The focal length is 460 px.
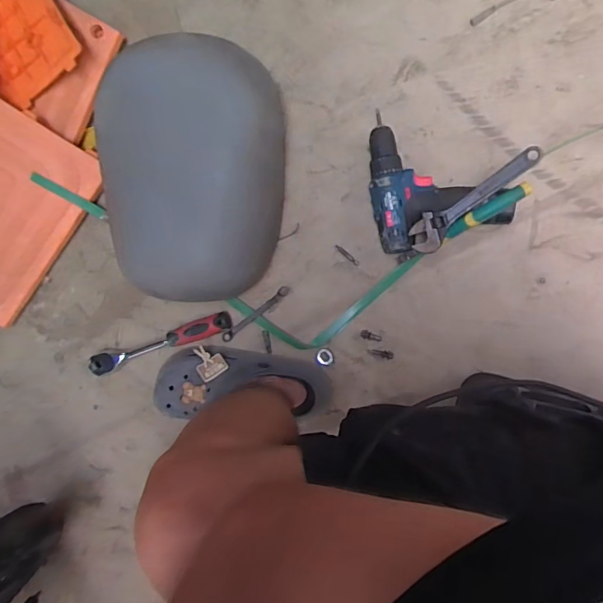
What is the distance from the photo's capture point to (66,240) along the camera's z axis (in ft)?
2.465

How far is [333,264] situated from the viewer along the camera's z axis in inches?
28.59

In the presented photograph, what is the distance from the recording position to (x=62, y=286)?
0.757m

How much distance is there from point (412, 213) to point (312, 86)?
10.01 inches

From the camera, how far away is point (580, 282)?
67.7 centimetres

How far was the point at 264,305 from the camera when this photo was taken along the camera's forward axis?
727 millimetres

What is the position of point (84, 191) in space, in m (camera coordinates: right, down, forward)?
(-0.348, -0.176, 0.739)

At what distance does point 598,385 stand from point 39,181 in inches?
36.03

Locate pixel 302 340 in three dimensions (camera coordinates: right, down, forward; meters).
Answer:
(0.002, 0.061, 0.724)

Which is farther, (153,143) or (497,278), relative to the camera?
(497,278)

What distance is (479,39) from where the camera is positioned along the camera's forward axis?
26.65 inches

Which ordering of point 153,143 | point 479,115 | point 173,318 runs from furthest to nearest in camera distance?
point 173,318 → point 479,115 → point 153,143

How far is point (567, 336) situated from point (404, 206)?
313 mm

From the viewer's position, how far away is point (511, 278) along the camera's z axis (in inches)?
27.06

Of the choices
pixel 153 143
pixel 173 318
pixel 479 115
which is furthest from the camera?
pixel 173 318

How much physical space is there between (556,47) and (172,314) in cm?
70.1

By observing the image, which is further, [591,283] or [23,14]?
[23,14]

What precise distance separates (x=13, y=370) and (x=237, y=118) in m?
0.551

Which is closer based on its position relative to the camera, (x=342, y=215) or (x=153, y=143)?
(x=153, y=143)

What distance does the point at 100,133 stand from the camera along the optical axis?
654 millimetres

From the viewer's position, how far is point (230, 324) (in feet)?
2.411

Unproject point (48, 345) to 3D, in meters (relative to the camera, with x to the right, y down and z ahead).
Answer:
(-0.430, 0.075, 0.784)

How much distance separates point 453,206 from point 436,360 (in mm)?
230
